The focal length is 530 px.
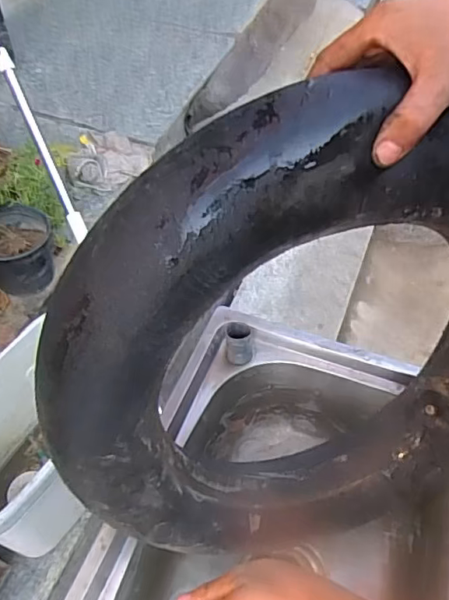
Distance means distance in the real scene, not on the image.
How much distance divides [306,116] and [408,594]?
528mm

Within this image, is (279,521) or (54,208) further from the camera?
(54,208)

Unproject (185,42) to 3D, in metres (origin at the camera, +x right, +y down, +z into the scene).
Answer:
(-0.123, -0.805, 1.702)

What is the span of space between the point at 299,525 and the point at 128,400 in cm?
27.7

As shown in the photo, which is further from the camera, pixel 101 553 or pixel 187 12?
pixel 187 12

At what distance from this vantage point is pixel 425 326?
64.41 inches

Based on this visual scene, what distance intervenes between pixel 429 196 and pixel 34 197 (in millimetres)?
931

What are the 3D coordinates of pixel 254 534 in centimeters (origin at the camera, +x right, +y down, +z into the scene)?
(2.9, 23.3, 51.4)

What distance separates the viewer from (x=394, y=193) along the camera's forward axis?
1.092 feet

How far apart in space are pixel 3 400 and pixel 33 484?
9.87 inches

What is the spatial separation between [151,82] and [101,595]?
4.626ft

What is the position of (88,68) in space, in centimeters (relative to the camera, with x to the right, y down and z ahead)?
(-40.5, -68.5, 159.8)

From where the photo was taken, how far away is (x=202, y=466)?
504mm

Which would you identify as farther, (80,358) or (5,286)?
(5,286)

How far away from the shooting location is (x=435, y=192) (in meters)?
0.341

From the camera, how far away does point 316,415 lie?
0.694 m

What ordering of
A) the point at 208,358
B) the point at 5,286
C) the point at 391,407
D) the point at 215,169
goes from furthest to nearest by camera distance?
the point at 5,286 > the point at 208,358 > the point at 391,407 > the point at 215,169

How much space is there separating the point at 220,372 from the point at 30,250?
55.4cm

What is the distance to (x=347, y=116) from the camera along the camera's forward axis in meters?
0.315

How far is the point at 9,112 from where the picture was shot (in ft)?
4.651

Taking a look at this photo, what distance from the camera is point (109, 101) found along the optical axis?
4.925 feet

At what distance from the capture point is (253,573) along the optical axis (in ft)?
1.392

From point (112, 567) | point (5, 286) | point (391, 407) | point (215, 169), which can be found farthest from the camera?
point (5, 286)
